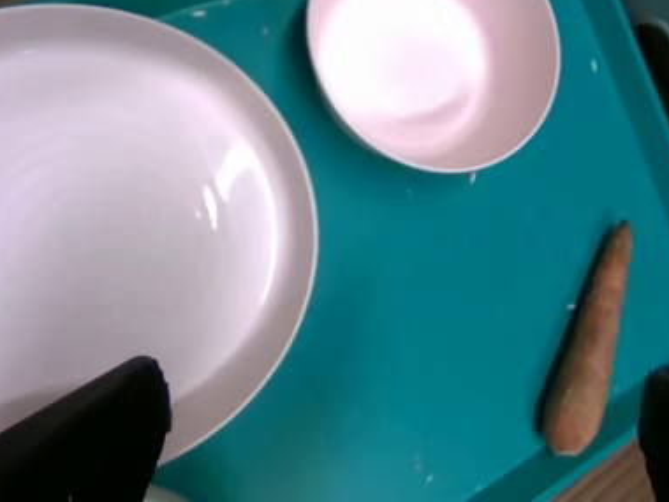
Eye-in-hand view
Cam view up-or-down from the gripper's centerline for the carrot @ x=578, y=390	Down
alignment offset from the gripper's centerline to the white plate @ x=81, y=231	13 cm left / 5 cm down
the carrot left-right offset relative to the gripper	9 cm right
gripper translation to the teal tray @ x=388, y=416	1 cm left / 15 cm down / 13 cm forward
